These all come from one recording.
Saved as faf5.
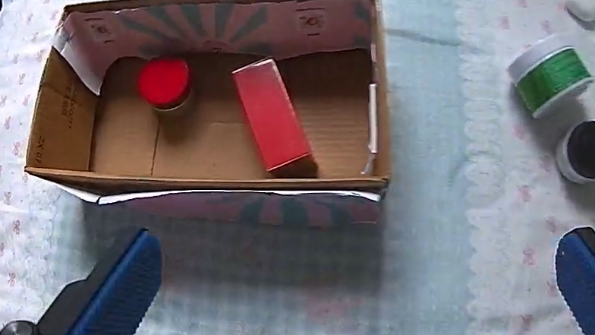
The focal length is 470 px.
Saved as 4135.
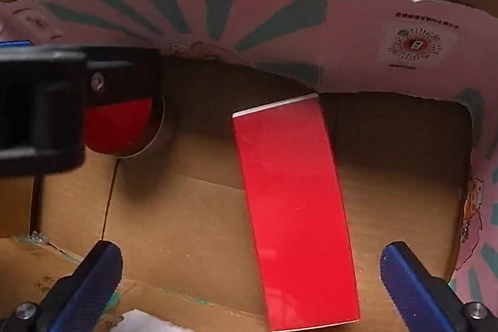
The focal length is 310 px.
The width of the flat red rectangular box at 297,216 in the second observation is 4.0 centimetres.
